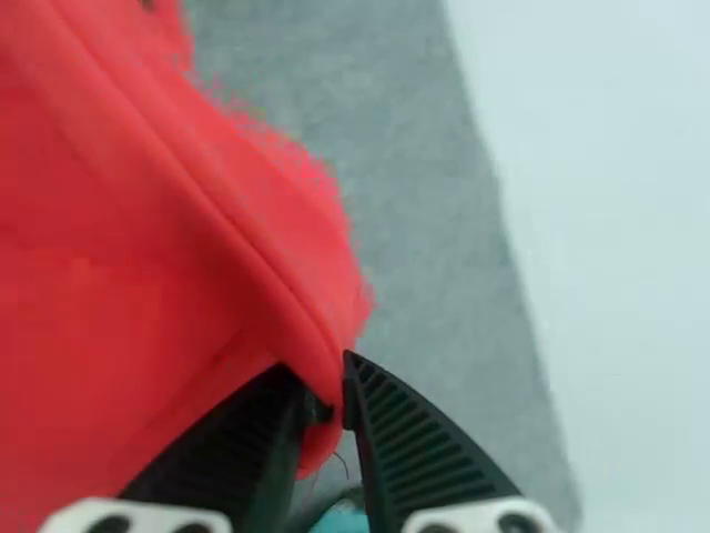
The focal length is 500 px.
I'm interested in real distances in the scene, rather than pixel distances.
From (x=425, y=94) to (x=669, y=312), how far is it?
0.284 m

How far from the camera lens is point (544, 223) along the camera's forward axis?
41.9cm

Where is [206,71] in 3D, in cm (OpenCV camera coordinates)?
(-6.2, -7.6, 19.6)

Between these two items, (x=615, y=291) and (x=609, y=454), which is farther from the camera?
(x=609, y=454)

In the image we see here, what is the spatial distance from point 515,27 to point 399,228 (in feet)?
0.614

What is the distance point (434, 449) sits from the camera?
92 millimetres

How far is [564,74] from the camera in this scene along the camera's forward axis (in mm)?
372

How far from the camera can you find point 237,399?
0.355ft

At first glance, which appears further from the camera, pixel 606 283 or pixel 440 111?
pixel 606 283

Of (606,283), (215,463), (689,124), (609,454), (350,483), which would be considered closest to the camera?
(215,463)

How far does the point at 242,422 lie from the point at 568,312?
40.6cm

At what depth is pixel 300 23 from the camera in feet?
0.753

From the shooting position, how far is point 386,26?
0.277 meters

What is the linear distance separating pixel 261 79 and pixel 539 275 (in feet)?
1.022

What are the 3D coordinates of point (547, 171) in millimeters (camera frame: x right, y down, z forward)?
(145, -76, 400)

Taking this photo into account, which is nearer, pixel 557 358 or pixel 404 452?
pixel 404 452

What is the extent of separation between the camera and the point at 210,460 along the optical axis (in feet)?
0.287

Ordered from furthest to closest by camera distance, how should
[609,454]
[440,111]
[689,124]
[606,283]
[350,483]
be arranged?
[609,454], [606,283], [689,124], [440,111], [350,483]

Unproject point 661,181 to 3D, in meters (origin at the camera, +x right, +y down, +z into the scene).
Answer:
(0.227, -0.066, 0.385)

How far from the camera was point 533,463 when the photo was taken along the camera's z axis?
462 millimetres

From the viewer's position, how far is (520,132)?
1.275 feet

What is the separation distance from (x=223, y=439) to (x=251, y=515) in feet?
0.065
